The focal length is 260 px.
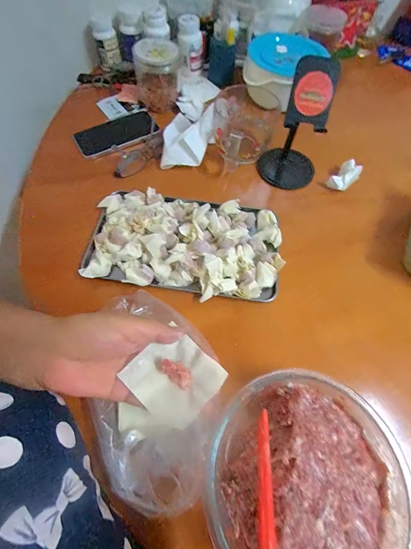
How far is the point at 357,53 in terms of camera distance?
2.216ft

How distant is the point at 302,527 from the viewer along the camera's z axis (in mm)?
205

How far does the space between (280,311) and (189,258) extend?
0.306 meters

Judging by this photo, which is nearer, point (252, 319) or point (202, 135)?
point (202, 135)

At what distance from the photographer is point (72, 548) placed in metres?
0.184

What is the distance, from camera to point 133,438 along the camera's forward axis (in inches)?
10.27

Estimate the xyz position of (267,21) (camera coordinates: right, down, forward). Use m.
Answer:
(0.134, -0.546, 0.567)

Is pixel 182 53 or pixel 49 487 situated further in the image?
pixel 182 53

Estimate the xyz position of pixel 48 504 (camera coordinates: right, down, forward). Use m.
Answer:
(-0.113, 0.165, 0.189)

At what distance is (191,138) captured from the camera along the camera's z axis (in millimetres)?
444

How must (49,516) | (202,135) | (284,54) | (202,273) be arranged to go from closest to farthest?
(49,516)
(202,273)
(202,135)
(284,54)

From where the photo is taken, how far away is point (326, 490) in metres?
0.215

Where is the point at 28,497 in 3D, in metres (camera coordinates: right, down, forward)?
(-0.123, 0.154, 0.183)

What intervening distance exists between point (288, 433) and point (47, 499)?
0.197 metres

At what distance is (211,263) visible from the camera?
1.098 feet

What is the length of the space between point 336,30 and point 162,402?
0.803 m

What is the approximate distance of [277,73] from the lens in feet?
1.728

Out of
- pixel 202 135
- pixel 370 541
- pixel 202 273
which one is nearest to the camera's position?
pixel 370 541

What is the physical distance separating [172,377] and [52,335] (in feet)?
0.357

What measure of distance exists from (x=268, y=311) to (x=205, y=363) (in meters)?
0.366

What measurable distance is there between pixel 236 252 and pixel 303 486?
0.249 m

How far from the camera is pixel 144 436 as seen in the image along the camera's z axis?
273mm
